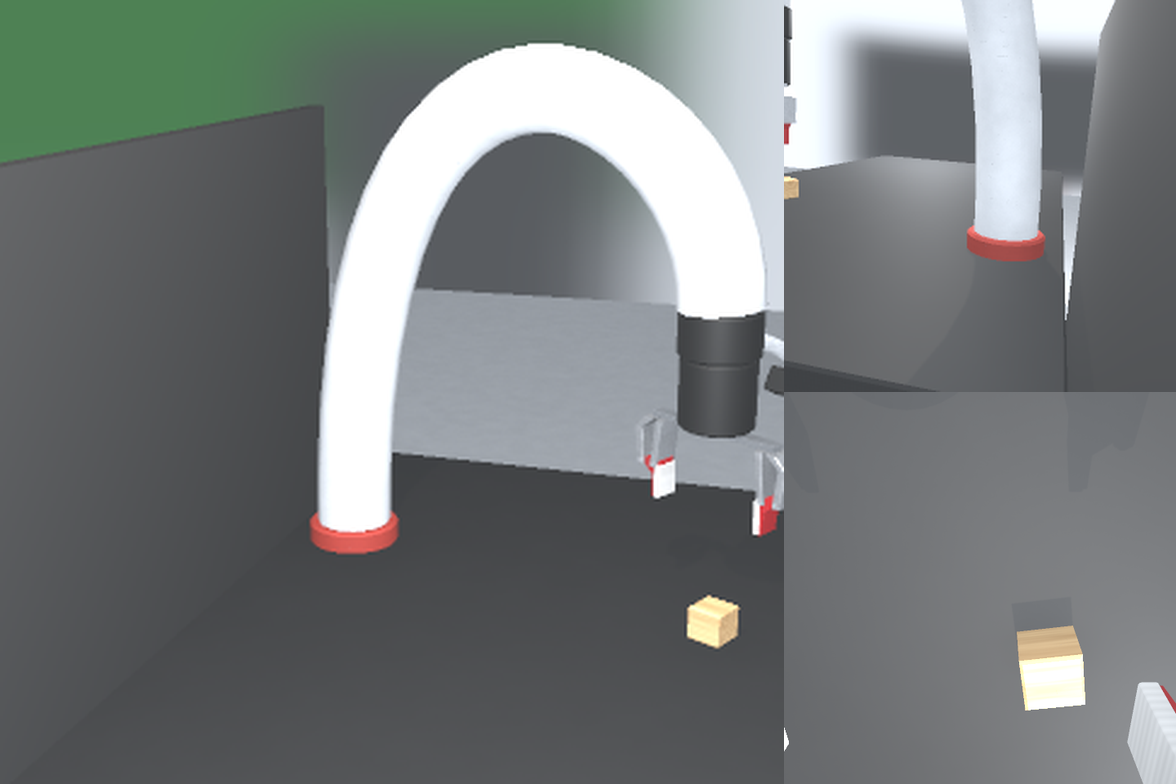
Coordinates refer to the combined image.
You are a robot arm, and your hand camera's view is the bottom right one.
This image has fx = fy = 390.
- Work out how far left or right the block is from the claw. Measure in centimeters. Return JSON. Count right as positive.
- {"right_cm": 3.8}
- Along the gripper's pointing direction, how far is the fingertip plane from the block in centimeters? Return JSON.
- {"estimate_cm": 6.3}
